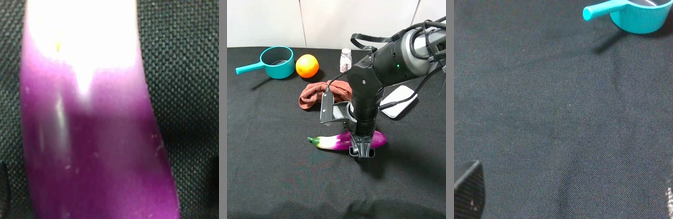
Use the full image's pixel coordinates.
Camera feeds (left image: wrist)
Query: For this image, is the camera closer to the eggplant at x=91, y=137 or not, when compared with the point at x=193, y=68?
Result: Yes
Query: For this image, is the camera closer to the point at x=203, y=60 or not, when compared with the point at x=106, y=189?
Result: No
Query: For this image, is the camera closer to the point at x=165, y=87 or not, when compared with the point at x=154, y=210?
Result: No
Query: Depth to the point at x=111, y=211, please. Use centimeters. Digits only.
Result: 6.8
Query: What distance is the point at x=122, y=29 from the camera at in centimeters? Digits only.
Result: 6.5
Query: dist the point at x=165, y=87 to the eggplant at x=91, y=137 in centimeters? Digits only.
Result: 5.2
